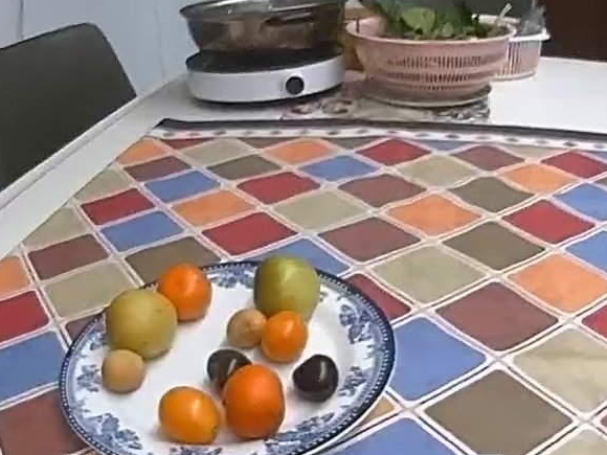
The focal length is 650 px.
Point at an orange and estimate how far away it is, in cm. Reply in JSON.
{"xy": [255, 404], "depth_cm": 34.4}
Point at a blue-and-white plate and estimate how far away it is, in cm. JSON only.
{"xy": [349, 328], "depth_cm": 43.0}
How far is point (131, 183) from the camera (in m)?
0.71
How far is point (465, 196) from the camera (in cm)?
61.5
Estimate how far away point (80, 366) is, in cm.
41.4
